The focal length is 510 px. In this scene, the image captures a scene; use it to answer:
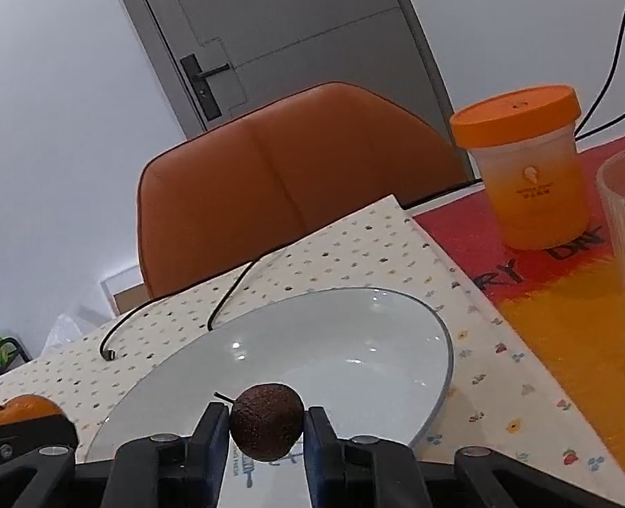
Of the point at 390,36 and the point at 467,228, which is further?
the point at 390,36

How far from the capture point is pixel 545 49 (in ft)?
3.218

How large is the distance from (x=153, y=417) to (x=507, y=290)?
0.246 m

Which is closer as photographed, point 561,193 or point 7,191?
point 561,193

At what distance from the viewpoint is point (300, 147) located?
29.59 inches

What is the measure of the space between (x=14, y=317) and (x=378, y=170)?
1.709 metres

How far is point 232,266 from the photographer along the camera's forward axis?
67.5cm

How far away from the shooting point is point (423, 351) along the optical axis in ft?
0.819

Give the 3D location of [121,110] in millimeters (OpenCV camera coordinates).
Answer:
(-645, -503, 1635)

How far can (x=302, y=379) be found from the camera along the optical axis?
307 millimetres

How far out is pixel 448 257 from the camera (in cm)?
40.1

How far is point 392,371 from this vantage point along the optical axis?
269 millimetres

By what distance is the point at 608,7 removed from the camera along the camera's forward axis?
2.314ft

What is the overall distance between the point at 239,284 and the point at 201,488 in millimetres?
447

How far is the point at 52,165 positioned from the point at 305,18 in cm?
102.4

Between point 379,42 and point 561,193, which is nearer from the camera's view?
point 561,193

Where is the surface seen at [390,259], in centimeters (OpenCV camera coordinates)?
(6.8, 0.4, 44.5)
